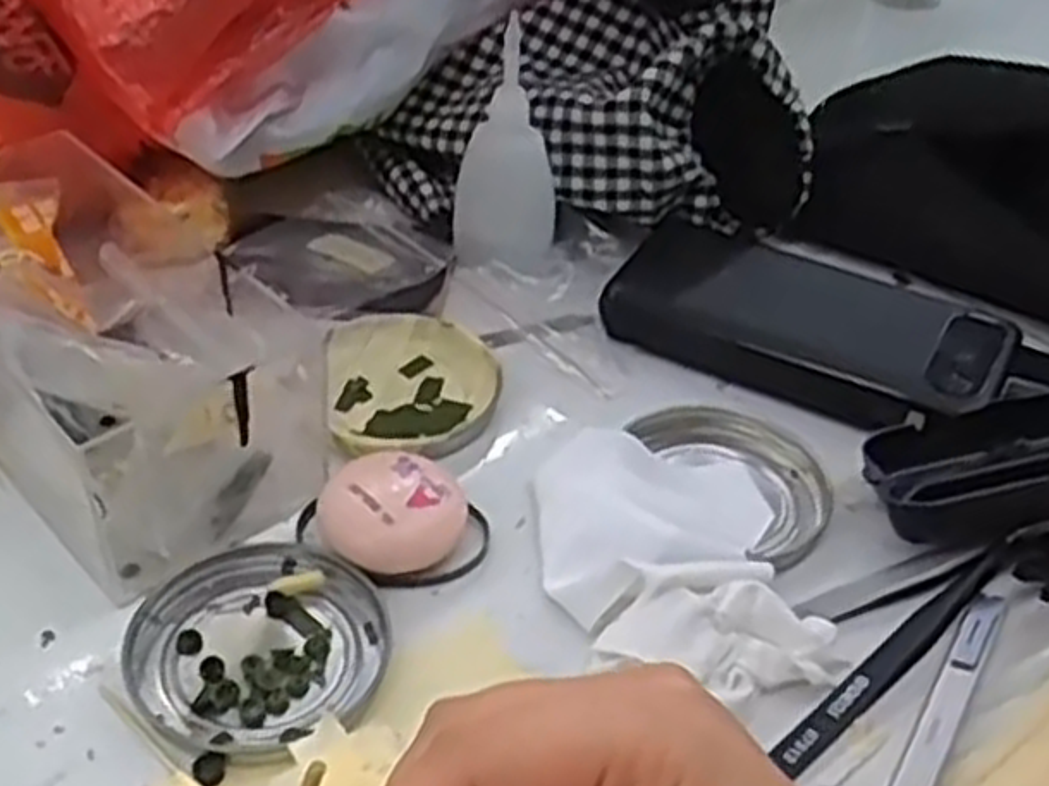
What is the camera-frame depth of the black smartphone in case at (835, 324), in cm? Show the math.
Opposite edges: (610, 278), (997, 394)
Real size across the line of sight ≈ 16.7 cm
Size in pixels = √((997 − 610)² + (394 − 278)²) = 404 px
Focal length ≈ 1210 px
Distance from the camera = focal length × real size / size in pixels = 1210 × 16.7 / 404 = 50.0 cm
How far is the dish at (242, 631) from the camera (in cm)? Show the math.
Opposite edges: (119, 654), (391, 654)
Real size across the line of sight ≈ 8.5 cm
Size in pixels = 391 − 119 = 272 px
Distance from the camera = focal length × real size / size in pixels = 1210 × 8.5 / 272 = 37.8 cm
